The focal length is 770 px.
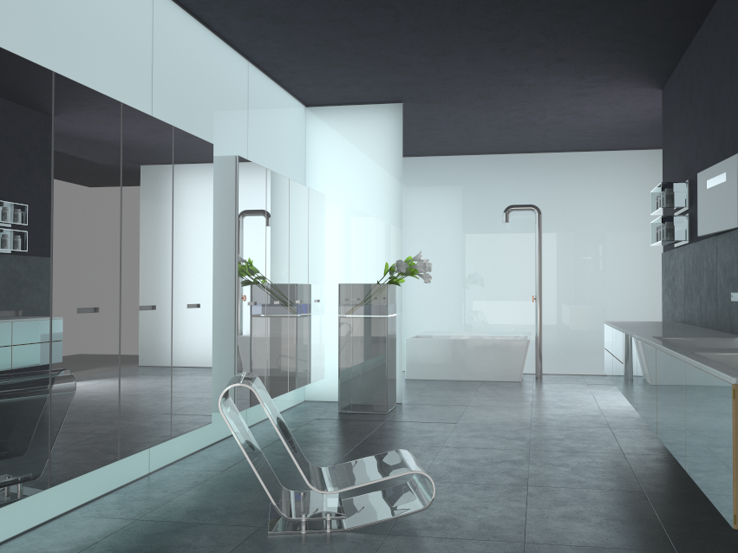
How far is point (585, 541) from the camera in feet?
14.0

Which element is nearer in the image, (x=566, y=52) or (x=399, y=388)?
(x=566, y=52)

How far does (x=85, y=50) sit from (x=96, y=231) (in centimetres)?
139

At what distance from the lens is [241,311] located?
6723mm

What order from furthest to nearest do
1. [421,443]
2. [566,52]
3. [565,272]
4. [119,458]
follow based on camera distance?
[565,272], [566,52], [421,443], [119,458]

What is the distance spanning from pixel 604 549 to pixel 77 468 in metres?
2.95

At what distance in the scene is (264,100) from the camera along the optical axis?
8.42m

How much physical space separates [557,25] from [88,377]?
16.2ft

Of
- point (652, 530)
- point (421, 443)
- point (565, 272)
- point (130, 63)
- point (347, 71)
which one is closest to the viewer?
point (652, 530)

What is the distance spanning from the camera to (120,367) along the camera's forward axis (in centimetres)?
480

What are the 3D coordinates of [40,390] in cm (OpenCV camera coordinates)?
(-170, 59, 404)

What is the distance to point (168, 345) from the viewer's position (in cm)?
542

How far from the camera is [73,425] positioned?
14.2 feet

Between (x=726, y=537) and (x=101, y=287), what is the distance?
3889 mm

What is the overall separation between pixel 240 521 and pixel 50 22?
3.26 meters

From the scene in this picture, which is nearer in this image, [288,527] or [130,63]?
[288,527]

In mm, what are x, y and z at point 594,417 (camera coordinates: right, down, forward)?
(2514, 1571, 8489)

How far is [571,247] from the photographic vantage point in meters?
12.9

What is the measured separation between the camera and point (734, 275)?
5.60 m

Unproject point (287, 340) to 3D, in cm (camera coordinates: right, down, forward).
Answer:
(-84, 65, 794)

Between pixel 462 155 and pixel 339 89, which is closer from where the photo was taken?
pixel 339 89

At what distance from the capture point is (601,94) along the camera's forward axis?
921cm

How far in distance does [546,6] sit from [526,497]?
13.0 feet
